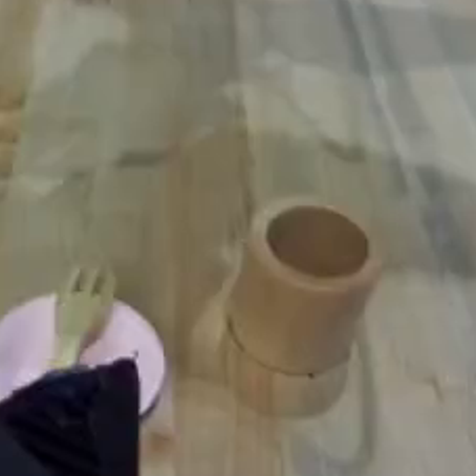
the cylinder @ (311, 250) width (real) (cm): 5.4
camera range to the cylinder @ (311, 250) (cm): 35.2
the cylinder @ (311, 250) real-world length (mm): 76
